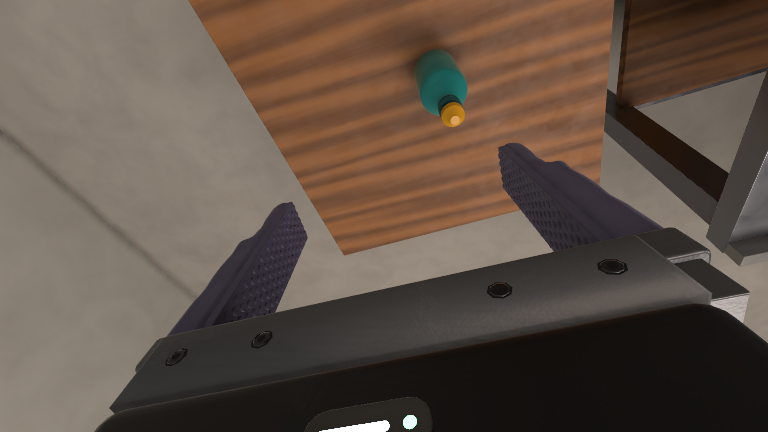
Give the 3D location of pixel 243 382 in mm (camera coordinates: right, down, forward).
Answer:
(-26, 31, 64)

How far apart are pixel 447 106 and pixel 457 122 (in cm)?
2.5

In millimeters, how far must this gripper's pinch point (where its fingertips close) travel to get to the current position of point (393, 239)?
675

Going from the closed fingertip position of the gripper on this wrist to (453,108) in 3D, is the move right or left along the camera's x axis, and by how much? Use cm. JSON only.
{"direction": "right", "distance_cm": 8.3}

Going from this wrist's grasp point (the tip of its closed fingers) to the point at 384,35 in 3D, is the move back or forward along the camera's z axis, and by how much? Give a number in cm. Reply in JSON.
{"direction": "forward", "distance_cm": 37.3}

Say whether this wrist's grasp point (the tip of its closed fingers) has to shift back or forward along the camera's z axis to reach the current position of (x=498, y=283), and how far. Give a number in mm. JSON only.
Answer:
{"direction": "back", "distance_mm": 117}

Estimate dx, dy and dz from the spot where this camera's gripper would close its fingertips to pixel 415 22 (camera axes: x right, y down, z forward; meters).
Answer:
(0.043, -0.297, 0.362)

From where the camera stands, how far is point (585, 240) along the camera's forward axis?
9.6cm

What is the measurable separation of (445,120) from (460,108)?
2.4 cm

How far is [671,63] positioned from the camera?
0.946 metres

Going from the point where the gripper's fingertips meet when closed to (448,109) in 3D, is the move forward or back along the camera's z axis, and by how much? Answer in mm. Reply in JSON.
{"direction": "forward", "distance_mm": 260}

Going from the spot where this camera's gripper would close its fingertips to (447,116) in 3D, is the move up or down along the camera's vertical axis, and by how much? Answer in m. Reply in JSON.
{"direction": "up", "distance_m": 0.118}

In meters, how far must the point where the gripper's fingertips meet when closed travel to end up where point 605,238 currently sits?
0.110

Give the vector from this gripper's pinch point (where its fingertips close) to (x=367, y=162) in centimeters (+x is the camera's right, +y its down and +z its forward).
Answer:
(-4.1, -9.9, 52.6)

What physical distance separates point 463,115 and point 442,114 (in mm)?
27

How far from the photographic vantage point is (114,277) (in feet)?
5.644

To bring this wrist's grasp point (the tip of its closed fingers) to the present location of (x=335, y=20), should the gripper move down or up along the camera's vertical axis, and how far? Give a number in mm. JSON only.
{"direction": "up", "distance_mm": 297}

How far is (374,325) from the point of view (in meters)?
0.068

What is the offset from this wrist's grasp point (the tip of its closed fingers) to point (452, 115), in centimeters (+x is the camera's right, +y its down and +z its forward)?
(8.1, -11.8, 25.6)

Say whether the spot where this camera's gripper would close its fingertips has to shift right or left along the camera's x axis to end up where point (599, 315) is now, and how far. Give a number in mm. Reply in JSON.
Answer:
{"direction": "right", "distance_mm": 28}
